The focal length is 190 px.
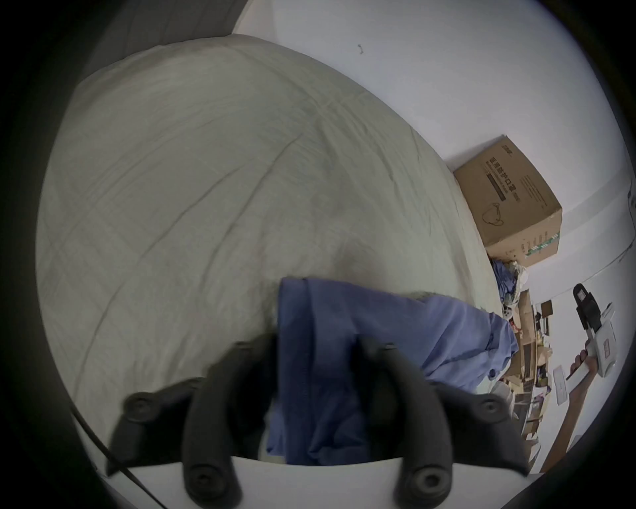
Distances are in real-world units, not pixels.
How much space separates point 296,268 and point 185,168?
122mm

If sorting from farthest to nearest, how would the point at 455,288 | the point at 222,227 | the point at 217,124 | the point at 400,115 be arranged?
1. the point at 400,115
2. the point at 455,288
3. the point at 217,124
4. the point at 222,227

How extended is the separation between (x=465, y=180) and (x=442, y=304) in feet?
3.778

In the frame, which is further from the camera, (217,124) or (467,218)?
(467,218)

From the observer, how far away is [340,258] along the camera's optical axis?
16.0 centimetres

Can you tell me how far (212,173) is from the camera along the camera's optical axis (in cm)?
12.6

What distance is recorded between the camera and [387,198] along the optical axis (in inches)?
9.64

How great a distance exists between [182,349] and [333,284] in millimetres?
105

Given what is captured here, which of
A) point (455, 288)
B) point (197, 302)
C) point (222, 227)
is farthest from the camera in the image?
point (455, 288)

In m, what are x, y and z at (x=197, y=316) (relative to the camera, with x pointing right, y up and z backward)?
(-0.069, -0.035, -0.090)

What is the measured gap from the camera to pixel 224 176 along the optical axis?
13.0 centimetres

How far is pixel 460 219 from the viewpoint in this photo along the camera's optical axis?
0.496 meters

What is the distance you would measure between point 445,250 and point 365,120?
33.6 cm

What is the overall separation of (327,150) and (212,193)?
0.157m

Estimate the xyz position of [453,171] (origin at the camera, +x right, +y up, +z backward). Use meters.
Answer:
(0.911, 0.566, -0.974)

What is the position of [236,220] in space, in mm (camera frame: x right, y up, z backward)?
(-58, 24, -124)

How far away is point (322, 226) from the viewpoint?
0.163 m

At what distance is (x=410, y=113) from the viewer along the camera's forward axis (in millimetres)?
737

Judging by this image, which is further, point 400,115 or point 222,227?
point 400,115

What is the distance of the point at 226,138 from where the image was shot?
0.145 metres

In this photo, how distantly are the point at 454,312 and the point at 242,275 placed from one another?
0.748 ft

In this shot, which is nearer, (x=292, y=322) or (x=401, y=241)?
(x=292, y=322)

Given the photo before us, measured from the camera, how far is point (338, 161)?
21.8 centimetres
